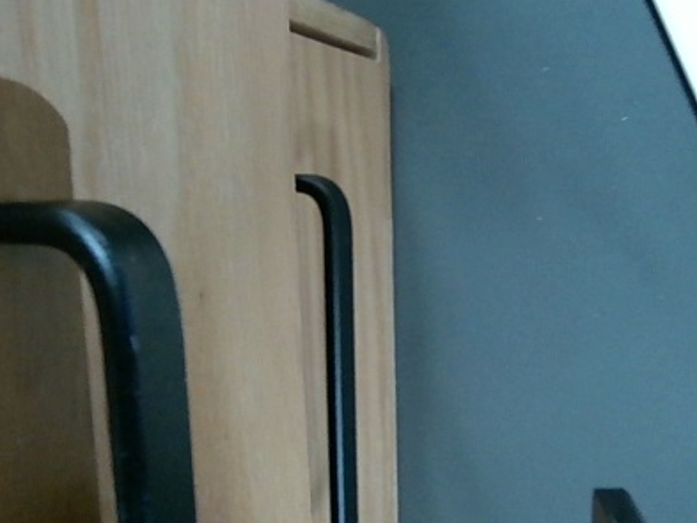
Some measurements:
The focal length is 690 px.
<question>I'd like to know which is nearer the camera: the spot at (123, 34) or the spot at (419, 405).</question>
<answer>the spot at (123, 34)</answer>
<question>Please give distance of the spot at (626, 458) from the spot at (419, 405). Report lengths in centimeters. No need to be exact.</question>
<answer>12 cm</answer>
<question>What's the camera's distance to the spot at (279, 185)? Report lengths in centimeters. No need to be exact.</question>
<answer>22 cm</answer>
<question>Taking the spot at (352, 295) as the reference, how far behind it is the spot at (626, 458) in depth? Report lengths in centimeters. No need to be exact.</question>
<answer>8 cm</answer>
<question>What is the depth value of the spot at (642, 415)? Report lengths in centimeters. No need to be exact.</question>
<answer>35 cm</answer>
